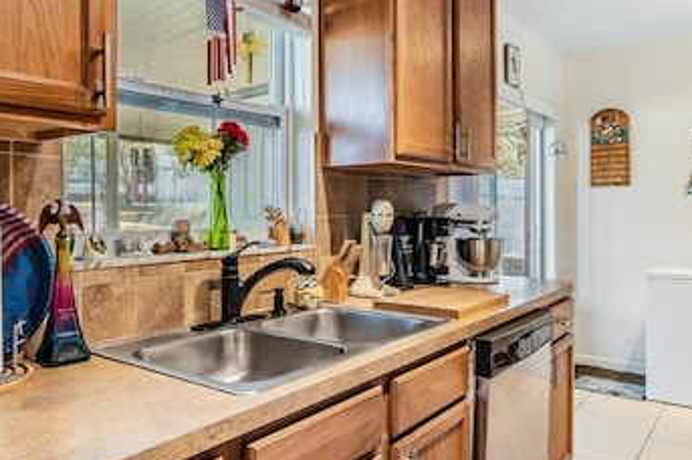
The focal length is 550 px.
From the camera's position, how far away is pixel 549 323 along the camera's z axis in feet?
6.83

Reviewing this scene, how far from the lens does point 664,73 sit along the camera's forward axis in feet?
12.8

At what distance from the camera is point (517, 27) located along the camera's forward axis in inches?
143

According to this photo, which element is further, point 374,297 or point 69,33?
point 374,297

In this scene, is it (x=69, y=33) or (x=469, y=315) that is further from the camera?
(x=469, y=315)

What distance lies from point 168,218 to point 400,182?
118cm

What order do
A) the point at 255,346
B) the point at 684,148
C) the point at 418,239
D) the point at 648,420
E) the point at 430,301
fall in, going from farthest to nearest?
the point at 684,148 > the point at 648,420 > the point at 418,239 > the point at 430,301 > the point at 255,346

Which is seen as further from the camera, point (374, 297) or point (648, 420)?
point (648, 420)

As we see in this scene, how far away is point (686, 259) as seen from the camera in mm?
3844

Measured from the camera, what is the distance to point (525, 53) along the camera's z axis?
12.3ft

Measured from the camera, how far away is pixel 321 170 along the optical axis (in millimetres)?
2088

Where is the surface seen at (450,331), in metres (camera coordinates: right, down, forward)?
(0.29, 0.28, 1.55)

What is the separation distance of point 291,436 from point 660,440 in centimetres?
273

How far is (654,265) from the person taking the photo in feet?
13.0

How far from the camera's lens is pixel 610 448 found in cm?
289

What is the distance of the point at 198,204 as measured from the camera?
1737 millimetres

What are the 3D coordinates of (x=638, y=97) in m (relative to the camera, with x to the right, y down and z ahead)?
(2.13, -0.96, 3.99)

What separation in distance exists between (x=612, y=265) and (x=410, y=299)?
281 cm

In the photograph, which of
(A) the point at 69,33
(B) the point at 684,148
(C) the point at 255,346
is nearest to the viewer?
(A) the point at 69,33

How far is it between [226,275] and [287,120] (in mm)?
701

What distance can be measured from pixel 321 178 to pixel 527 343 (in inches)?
36.9

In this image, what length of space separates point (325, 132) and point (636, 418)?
103 inches

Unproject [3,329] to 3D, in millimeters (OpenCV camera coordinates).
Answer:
(-686, 199, 1116)
